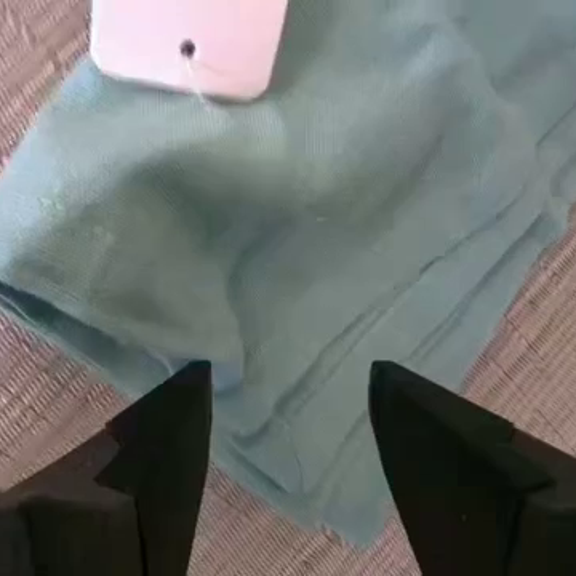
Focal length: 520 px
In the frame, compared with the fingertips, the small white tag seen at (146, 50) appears higher.
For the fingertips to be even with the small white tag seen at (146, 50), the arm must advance 27 millimetres.
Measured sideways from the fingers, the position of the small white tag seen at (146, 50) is 32 millimetres left.
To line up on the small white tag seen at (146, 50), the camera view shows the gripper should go up.
